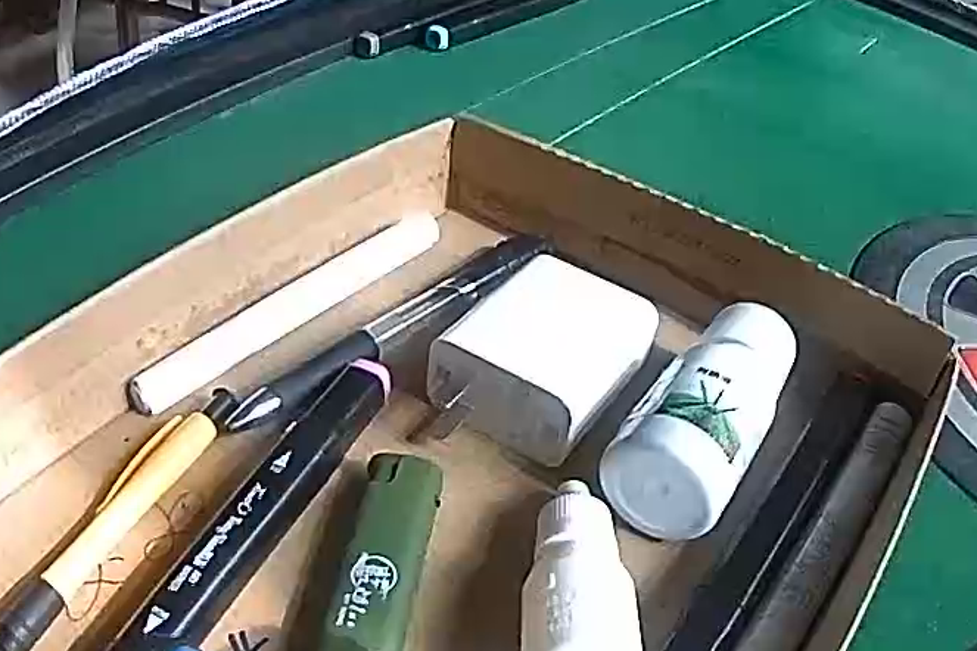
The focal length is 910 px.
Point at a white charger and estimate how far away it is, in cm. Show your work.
Location: (545, 355)
Edges: (482, 298), (608, 403)
Span in the image = √((608 - 482)² + (403 - 298)²) = 164 px
Physical span ≈ 4.9 cm
Distance from the camera = focal length · physical span / span in the image = 910 · 4.9 / 164 = 27.2 cm
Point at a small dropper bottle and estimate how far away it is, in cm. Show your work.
Location: (582, 591)
Edges: (523, 591), (634, 591)
Span in the image = 634 - 523 = 111 px
Physical span ≈ 2.5 cm
Distance from the camera = focal length · physical span / span in the image = 910 · 2.5 / 111 = 20.5 cm
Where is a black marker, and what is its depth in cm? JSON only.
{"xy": [265, 510], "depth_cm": 21.1}
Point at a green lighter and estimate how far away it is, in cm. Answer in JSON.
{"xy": [376, 583], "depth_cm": 20.2}
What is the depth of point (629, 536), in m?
0.242
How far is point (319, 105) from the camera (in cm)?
40.5
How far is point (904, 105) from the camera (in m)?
0.520
